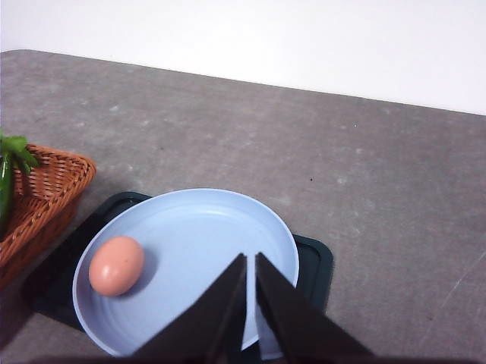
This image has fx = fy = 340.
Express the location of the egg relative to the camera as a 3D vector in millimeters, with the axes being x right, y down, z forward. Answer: -112, 71, 290
